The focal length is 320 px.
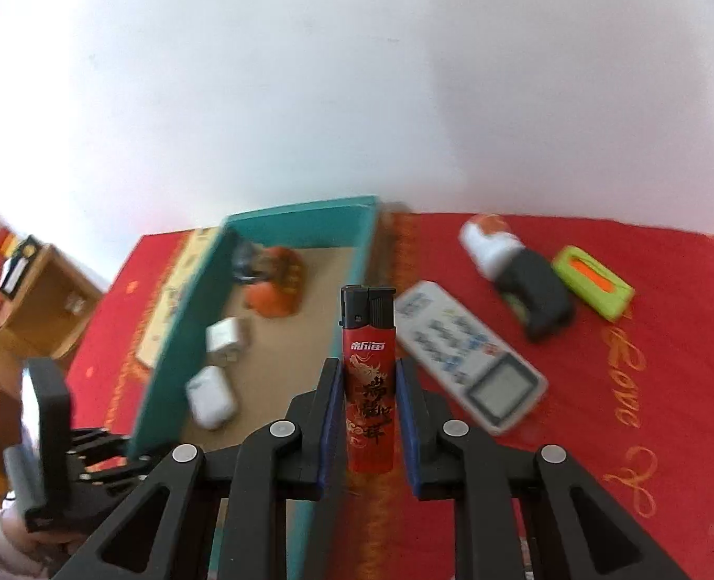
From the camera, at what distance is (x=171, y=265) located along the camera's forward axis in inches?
17.32

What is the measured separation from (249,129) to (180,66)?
0.11 metres

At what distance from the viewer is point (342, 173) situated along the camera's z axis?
0.32 m

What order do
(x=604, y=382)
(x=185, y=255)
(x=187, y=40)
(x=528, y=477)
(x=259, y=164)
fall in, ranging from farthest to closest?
1. (x=185, y=255)
2. (x=259, y=164)
3. (x=187, y=40)
4. (x=604, y=382)
5. (x=528, y=477)

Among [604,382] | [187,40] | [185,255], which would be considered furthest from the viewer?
[185,255]

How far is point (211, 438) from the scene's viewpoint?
256mm

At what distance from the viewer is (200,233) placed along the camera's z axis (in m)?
0.46

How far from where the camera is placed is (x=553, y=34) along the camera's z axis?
0.14 meters

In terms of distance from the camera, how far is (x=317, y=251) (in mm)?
345

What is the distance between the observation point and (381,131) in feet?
0.88

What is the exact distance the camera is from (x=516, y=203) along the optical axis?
0.28 meters

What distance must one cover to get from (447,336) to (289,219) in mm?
196

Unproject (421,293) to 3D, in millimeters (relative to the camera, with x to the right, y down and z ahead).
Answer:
(53, 3, 261)

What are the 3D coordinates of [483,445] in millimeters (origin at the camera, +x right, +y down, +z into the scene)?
(31, 38, 69)

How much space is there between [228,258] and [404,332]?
222 mm

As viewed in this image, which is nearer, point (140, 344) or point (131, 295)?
point (140, 344)

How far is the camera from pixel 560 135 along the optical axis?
211mm

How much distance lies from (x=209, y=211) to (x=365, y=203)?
26.6 cm

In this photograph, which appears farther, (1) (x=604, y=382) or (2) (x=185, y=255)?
(2) (x=185, y=255)

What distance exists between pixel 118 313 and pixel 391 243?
451 mm

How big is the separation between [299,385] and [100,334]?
1.371ft

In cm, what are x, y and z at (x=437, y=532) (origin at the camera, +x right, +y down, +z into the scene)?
(5.1, 16.0, 16.4)

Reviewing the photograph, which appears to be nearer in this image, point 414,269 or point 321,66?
point 321,66
